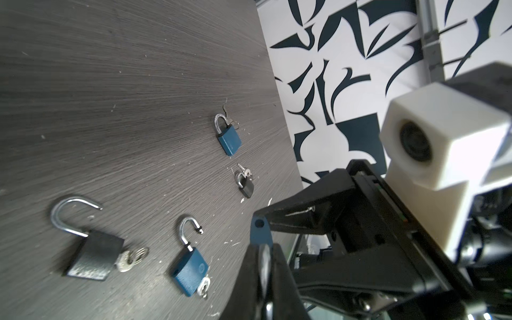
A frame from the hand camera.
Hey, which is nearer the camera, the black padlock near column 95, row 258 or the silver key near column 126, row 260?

black padlock

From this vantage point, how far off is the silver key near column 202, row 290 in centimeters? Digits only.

23.3

